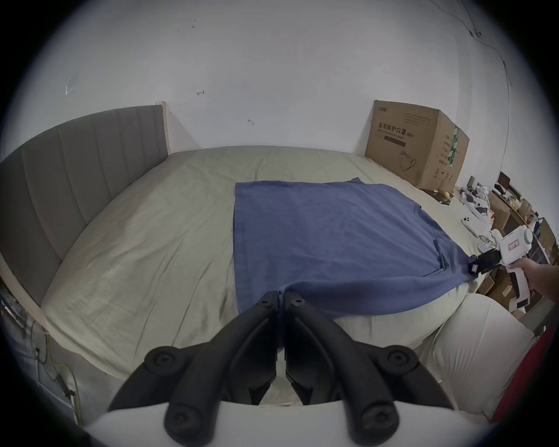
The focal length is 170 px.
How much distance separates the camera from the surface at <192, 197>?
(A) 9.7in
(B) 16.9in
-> B
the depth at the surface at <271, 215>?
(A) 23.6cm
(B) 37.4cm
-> B
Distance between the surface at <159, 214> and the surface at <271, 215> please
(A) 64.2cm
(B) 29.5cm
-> B
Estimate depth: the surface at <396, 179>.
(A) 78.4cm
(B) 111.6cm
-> A
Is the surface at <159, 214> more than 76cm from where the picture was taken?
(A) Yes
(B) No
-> B
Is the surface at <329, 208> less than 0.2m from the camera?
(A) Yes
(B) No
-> B
